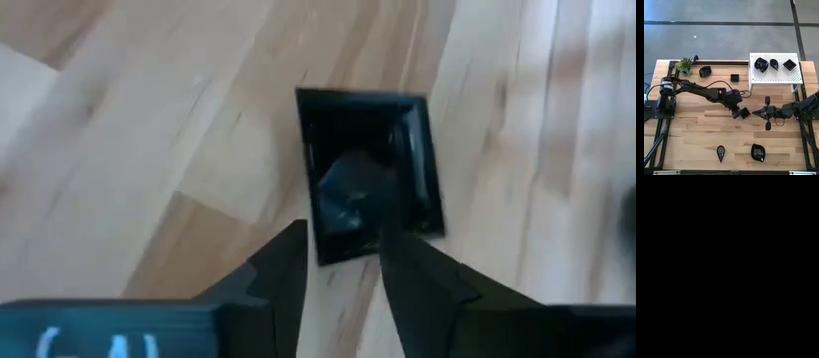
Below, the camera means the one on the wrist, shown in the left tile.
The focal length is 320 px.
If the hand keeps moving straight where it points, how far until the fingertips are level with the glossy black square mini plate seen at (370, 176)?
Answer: ~1.0 inches.
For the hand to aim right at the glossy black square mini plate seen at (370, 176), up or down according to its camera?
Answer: Up.
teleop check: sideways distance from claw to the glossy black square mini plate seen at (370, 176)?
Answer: Right by 0.4 inches.
